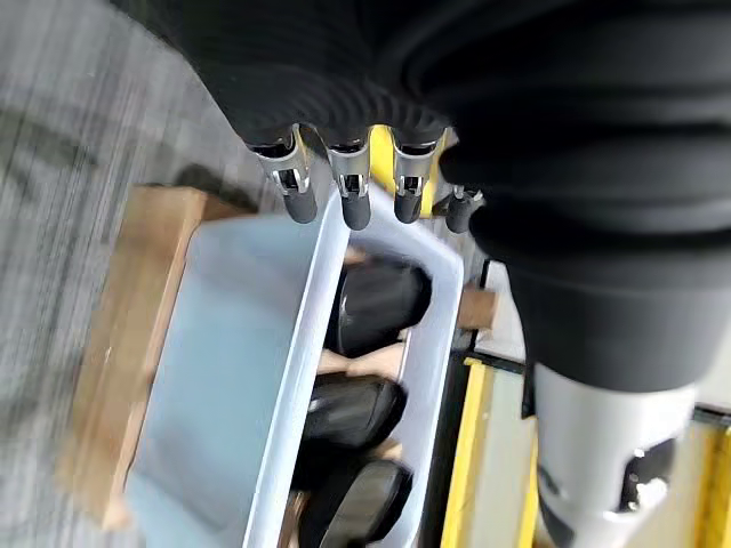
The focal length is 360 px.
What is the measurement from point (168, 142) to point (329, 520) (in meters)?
0.538

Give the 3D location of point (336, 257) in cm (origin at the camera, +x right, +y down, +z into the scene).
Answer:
(-2.9, -2.9, 27.8)

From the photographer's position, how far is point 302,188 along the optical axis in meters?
0.150

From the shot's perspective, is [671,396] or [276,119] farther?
[276,119]

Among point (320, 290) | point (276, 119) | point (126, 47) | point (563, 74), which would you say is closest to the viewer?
point (563, 74)

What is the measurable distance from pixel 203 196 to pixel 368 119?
0.422 metres

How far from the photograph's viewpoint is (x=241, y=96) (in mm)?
85

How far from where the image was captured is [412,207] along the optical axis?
17.3 cm

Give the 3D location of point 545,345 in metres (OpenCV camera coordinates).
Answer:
(0.030, 0.009, 0.063)

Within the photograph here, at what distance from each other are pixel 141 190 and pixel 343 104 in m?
0.518

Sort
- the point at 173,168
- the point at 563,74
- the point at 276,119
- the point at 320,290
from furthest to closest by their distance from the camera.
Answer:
the point at 173,168 > the point at 320,290 > the point at 276,119 > the point at 563,74

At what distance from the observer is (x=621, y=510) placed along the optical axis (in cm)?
6.4

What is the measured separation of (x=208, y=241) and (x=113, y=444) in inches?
10.92

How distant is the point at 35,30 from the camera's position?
38.3 centimetres

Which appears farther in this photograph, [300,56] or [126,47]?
[126,47]

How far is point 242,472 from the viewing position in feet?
1.042

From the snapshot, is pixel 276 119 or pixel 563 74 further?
pixel 276 119

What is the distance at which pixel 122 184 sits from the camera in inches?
19.14

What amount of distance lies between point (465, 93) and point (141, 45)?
0.601 metres

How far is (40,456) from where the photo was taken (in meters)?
0.474

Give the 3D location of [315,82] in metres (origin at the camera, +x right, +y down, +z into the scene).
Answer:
(-0.012, -0.045, 0.076)

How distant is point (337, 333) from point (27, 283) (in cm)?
38.7

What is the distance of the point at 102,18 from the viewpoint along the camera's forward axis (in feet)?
1.405
